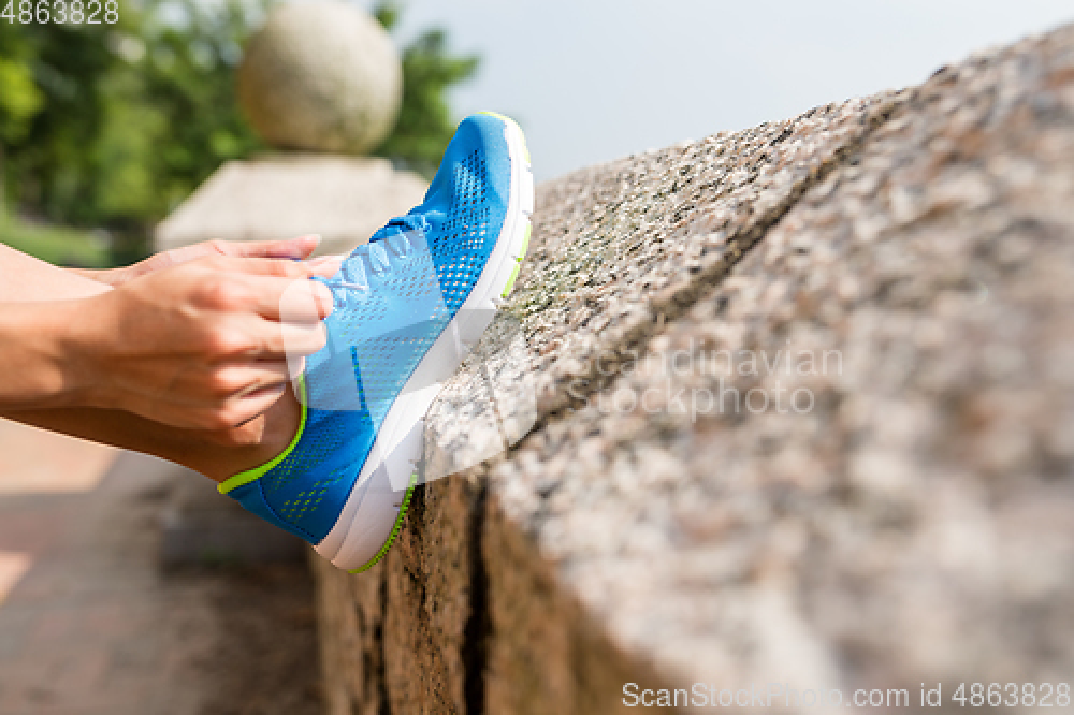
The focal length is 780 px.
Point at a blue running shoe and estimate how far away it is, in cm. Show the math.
Location: (396, 351)
Edges: (306, 540), (508, 119)
Span in the image = √((508 - 306)² + (540 - 119)²) = 467 px
Actual span ≈ 25.9 cm
Depth = focal length · actual span / span in the image = 780 · 25.9 / 467 = 43.3 cm
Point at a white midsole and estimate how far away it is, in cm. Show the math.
Location: (424, 389)
Edges: (342, 565), (523, 140)
Span in the image = √((523 - 342)² + (565 - 140)²) = 462 px
Actual span ≈ 24.1 cm
Depth = focal length · actual span / span in the image = 780 · 24.1 / 462 = 40.7 cm
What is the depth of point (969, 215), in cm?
24.7
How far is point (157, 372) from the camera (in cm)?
34.9
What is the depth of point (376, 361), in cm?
42.2
